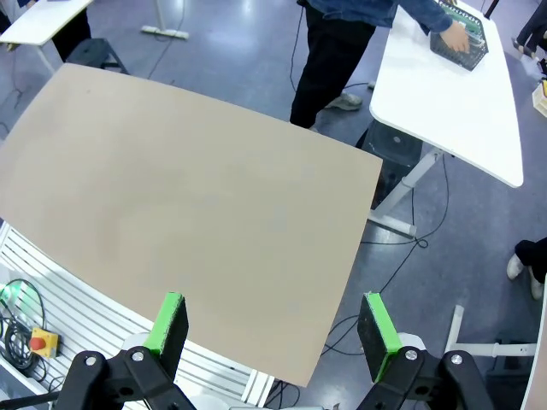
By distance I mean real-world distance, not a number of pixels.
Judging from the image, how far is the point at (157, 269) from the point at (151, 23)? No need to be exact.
about 254 cm
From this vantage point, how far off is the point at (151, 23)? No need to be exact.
about 224 cm
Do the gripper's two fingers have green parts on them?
Yes, both fingers have green parts.
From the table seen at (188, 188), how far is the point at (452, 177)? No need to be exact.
about 174 cm
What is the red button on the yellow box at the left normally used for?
Stopping a machine in an emergency
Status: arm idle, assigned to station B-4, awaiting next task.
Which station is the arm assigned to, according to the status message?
The arm is assigned to station B-4.
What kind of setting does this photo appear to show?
An indoor workspace or lab
